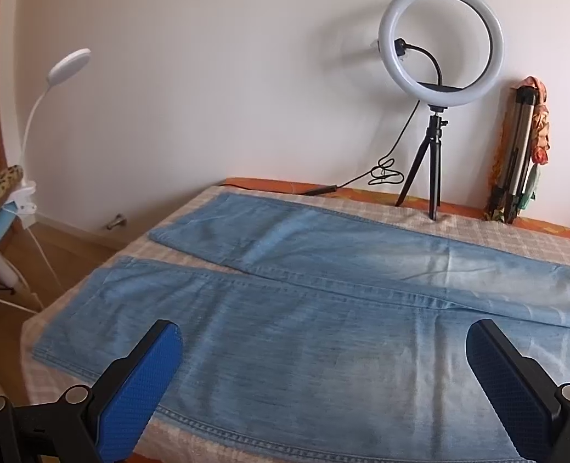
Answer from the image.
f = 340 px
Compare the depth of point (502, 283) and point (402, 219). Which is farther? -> Point (402, 219).
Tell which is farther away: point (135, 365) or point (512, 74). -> Point (512, 74).
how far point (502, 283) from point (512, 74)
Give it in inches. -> 18.2in.
